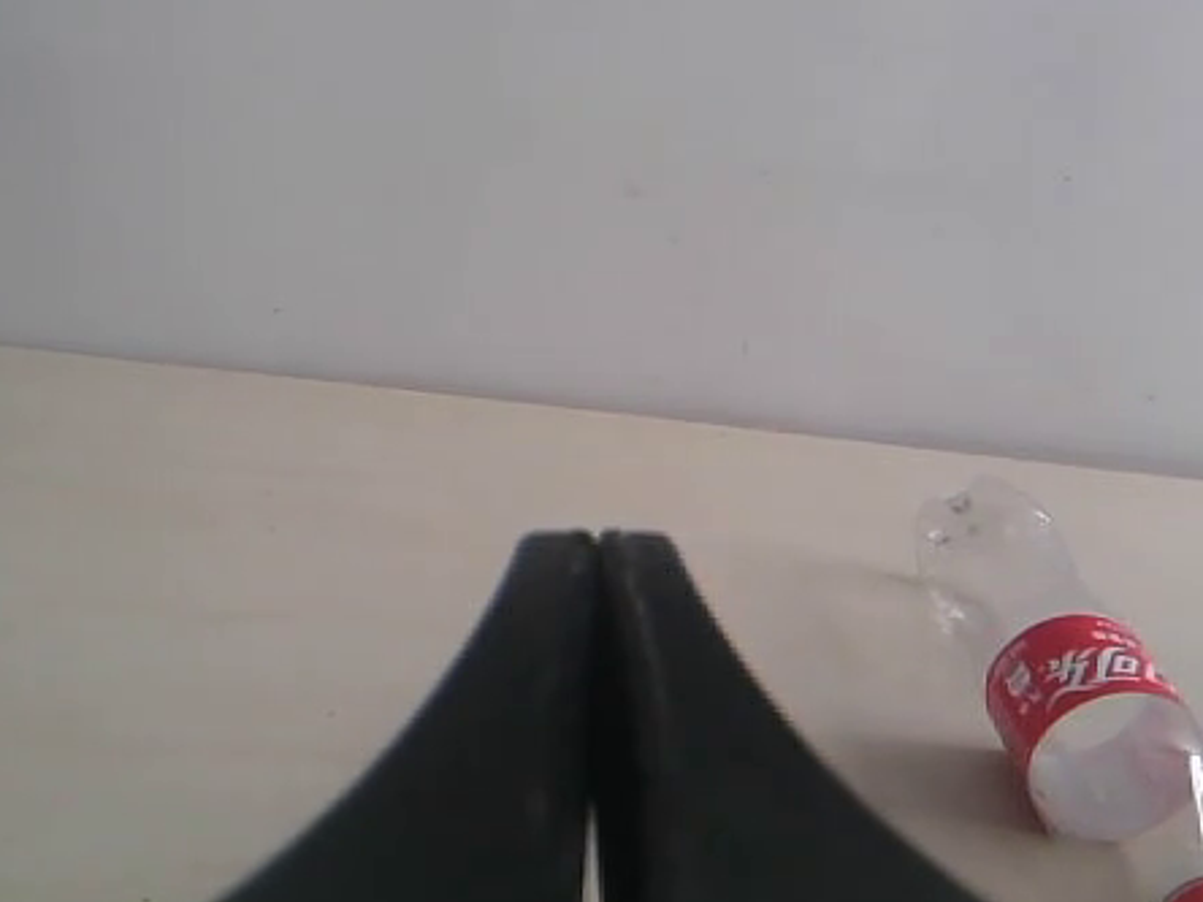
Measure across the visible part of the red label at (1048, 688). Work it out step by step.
True size ≈ 5.8 cm
Opposite edges: (990, 716), (1142, 644)
Size in pixels = sqrt((1142 - 990)^2 + (716 - 644)^2) = 168 px
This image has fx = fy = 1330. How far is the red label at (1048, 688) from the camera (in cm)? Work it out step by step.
Depth = focal length * true size / size in pixels = 1330 * 5.8 / 168 = 45.9 cm
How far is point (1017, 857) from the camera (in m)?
0.451
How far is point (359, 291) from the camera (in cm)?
68.4
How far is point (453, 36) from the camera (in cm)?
63.3
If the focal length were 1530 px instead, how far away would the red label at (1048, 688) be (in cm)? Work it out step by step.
Depth = focal length * true size / size in pixels = 1530 * 5.8 / 168 = 52.8 cm
